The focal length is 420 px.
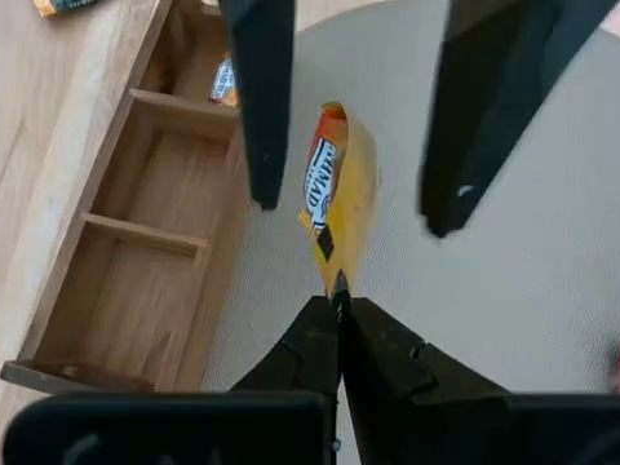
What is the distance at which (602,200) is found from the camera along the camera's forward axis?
25.7cm

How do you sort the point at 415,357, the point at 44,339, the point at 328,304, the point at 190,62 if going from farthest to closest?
the point at 190,62 → the point at 44,339 → the point at 328,304 → the point at 415,357

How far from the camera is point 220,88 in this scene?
26.0cm

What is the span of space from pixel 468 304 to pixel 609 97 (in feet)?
0.557

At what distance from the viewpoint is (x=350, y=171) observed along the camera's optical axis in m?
0.102

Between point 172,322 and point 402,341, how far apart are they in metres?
0.193

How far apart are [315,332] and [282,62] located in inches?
1.93

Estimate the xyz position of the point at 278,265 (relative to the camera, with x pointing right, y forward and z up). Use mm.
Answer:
(-19, 250, -20)

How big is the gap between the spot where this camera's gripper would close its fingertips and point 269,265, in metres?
0.144

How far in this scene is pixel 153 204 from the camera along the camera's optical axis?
0.259 metres

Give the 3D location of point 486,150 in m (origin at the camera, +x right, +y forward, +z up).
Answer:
(0.033, 0.079, 0.015)

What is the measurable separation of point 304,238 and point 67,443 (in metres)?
0.221

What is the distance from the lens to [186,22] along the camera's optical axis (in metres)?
0.263

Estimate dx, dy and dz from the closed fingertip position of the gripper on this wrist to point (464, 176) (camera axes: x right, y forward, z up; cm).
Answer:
(2.2, -2.9, 3.0)

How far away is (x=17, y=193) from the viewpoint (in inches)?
10.51

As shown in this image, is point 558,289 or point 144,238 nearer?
point 144,238

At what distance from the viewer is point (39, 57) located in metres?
0.298

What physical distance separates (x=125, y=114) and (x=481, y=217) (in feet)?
0.708

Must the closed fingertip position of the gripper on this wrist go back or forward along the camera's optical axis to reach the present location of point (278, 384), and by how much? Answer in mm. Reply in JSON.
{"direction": "back", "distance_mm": 50}

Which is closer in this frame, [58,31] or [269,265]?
[269,265]

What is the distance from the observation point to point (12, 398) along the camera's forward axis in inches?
9.08

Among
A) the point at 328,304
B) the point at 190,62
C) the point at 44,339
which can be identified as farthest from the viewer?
the point at 190,62

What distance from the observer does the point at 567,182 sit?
26.1cm

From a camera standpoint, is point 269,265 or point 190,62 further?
point 190,62

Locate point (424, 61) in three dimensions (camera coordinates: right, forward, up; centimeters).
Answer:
(7.8, 28.8, 11.7)

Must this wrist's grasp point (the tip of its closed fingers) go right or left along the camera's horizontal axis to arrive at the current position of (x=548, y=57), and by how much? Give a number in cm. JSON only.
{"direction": "right", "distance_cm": 3.4}
